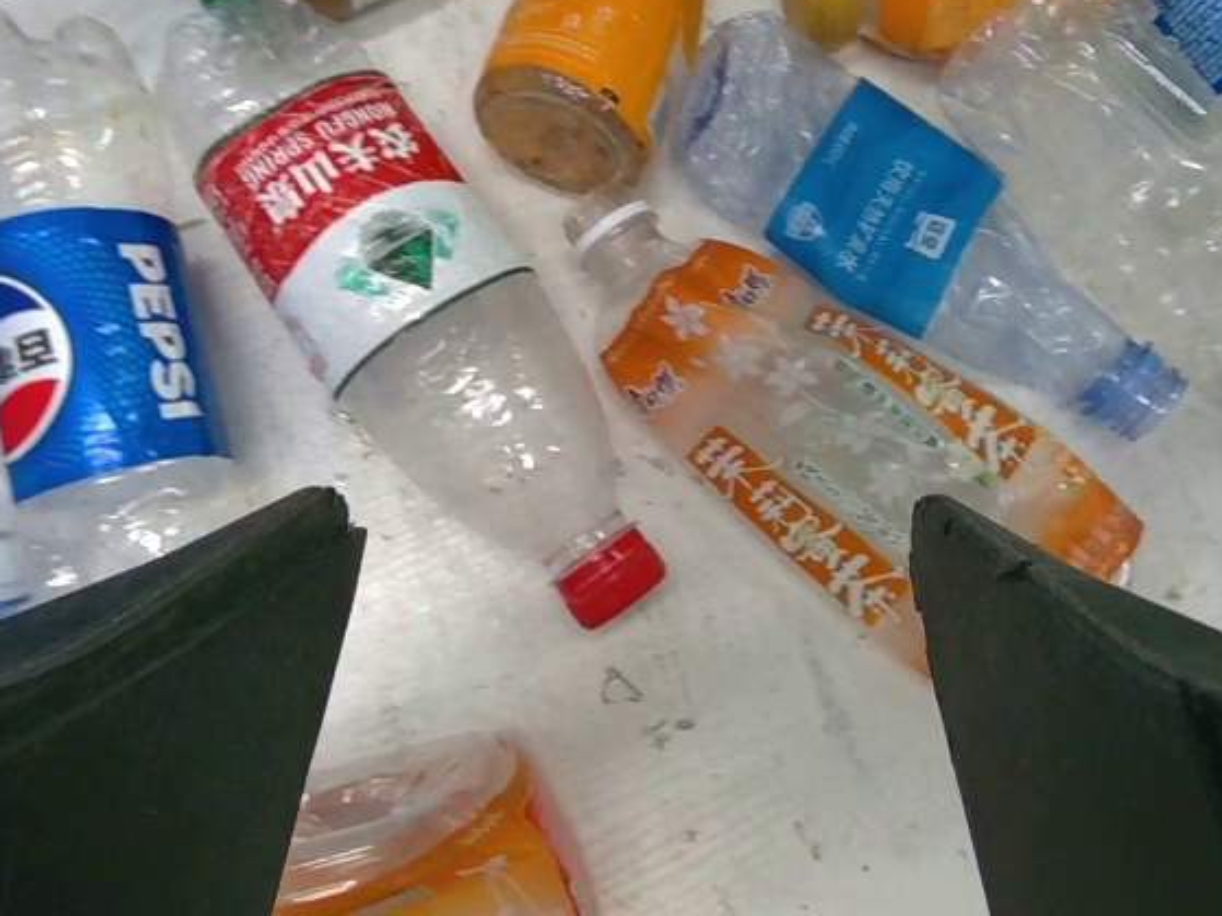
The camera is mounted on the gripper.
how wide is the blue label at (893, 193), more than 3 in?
nope

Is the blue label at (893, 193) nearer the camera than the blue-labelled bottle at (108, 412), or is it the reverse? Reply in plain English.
That's the blue-labelled bottle.

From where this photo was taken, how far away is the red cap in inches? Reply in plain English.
Estimated at 10.9 in.

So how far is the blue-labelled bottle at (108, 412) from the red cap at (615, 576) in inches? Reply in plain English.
It comes to 5.8 in.

